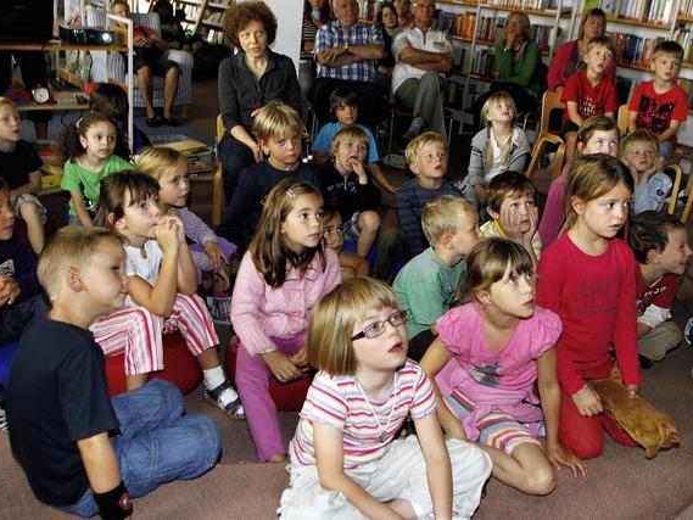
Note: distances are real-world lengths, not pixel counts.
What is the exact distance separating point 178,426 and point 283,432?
0.58m

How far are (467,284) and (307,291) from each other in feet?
1.93

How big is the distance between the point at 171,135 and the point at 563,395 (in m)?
4.50

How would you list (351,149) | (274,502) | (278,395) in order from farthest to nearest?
(351,149) > (278,395) > (274,502)

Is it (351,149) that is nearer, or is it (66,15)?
(351,149)

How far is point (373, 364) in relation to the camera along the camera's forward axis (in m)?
1.76

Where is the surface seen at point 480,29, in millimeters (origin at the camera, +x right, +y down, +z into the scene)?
(1414, -2428, 7591)

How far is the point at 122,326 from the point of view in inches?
93.9

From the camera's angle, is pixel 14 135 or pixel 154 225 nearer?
pixel 154 225

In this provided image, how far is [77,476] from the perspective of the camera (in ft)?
5.75

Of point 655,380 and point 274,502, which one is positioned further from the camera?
point 655,380

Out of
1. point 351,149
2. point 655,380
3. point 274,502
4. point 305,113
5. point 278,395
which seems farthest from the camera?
point 305,113

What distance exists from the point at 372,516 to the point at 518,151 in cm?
282

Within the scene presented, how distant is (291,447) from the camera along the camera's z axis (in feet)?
6.65

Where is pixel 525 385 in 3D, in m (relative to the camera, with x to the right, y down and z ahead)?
(0.58, 0.41, 2.34)

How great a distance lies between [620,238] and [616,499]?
3.76 ft

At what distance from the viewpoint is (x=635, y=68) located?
254 inches

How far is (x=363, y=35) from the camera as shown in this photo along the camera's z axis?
5491 millimetres

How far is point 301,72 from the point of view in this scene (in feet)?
18.8

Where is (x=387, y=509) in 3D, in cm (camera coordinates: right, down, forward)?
(10, 61, 176)

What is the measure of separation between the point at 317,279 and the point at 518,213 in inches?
37.8

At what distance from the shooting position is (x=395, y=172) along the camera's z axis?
5711mm

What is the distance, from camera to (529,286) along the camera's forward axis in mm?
2115
